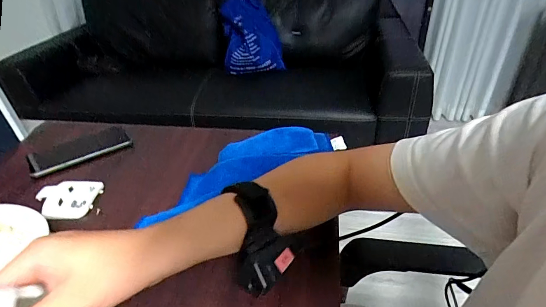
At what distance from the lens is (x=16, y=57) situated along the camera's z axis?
1646 mm

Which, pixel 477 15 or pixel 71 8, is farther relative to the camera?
pixel 71 8

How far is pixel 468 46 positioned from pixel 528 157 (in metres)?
1.86

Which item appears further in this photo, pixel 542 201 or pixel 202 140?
pixel 202 140

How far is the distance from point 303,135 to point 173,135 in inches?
10.84

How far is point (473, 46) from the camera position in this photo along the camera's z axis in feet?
5.78

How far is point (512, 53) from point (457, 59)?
0.27 meters

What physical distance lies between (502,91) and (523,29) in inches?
14.37

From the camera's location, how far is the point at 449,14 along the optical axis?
166.1cm

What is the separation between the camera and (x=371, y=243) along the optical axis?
544 mm

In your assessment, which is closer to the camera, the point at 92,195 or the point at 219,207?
the point at 219,207

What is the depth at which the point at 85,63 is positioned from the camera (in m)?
1.68

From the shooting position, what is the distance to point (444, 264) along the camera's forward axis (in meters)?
0.51

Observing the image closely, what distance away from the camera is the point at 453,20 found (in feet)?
5.50

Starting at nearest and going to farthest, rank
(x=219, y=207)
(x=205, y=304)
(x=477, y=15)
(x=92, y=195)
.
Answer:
(x=219, y=207) → (x=205, y=304) → (x=92, y=195) → (x=477, y=15)

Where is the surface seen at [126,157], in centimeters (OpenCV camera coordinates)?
(-26.4, 0.8, 59.2)

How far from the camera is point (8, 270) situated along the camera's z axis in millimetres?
206

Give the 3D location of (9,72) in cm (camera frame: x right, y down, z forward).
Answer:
(-133.6, -41.2, 166.0)

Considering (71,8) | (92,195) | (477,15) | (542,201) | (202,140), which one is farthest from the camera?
(71,8)

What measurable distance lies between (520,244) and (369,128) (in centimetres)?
120.5

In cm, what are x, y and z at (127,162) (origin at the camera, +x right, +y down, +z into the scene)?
(-26.3, 1.7, 59.4)

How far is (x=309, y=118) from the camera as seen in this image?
4.471 ft

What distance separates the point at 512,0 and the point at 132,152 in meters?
1.93
